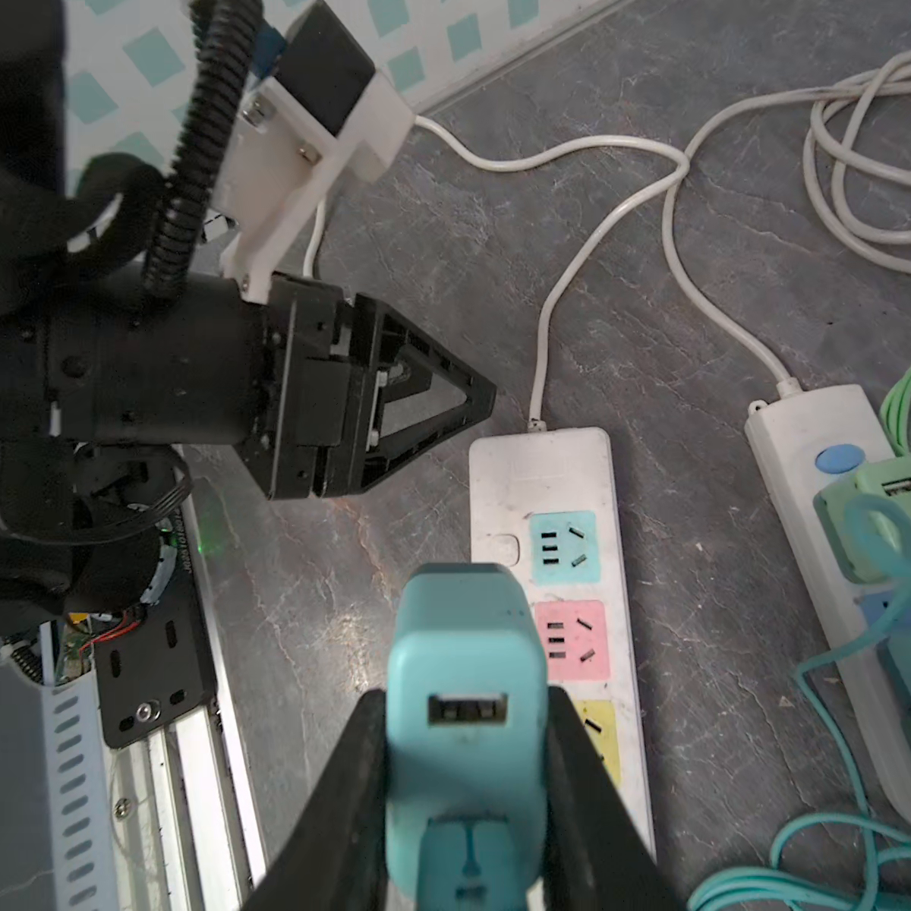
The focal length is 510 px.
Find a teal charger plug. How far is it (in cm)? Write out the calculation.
Position in the image: (467, 659)
Edges: (387, 737), (543, 737)
Size in pixels = 543 - 387 = 156 px
Real size: about 2.4 cm
Distance = focal length * real size / size in pixels = 510 * 2.4 / 156 = 7.8 cm
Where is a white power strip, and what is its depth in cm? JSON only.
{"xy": [543, 482], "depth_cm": 27.6}
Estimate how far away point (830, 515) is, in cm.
23.2
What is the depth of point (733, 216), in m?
0.336
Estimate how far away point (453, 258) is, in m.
0.373
